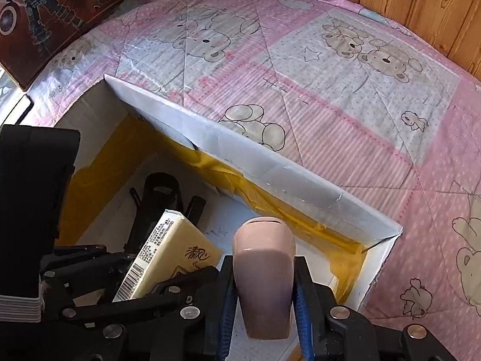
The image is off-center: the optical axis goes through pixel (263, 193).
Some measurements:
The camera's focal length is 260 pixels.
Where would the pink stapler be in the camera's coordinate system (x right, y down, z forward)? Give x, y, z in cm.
[0.0, 3.3, 9.6]

